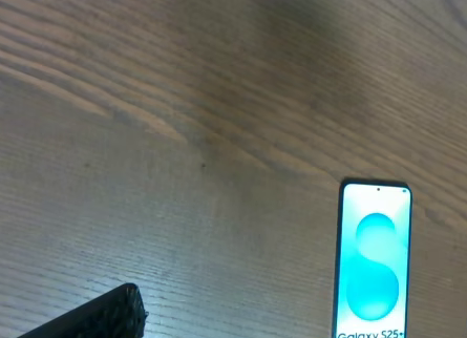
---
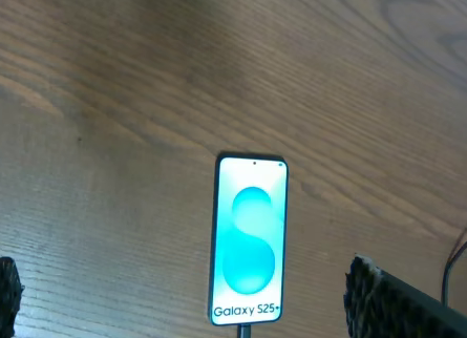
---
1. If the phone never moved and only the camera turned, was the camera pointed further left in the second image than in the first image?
no
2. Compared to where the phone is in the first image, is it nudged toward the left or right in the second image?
left
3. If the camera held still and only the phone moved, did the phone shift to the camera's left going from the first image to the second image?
yes
